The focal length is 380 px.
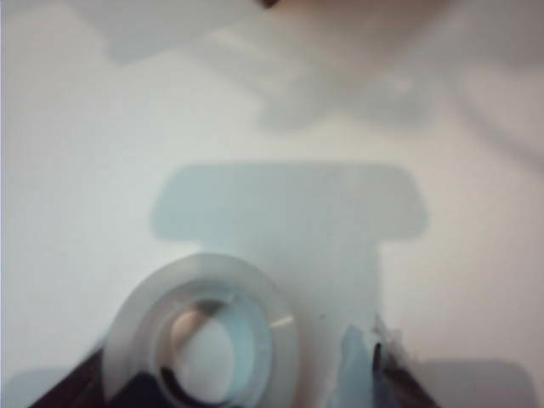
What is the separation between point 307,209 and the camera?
127 millimetres

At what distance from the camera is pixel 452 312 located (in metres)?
0.118

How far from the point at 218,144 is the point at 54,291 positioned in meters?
0.069

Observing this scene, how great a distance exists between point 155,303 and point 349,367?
0.196 ft

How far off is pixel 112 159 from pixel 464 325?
0.125m

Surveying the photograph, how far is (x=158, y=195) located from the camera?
0.128 m

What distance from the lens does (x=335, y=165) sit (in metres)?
0.132

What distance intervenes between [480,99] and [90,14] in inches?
5.88

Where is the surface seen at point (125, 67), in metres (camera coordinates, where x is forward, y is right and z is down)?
(0.142, -0.056, -0.051)

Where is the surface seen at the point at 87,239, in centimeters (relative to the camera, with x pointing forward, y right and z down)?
(12.4, -6.1, 1.1)

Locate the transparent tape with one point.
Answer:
(201, 333)

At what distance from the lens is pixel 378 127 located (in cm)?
13.6

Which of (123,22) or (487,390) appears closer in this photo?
(487,390)

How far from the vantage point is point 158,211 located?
0.126 meters

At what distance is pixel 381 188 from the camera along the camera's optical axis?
0.129 metres

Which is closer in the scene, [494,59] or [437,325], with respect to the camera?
[437,325]

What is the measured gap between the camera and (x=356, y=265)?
0.122m
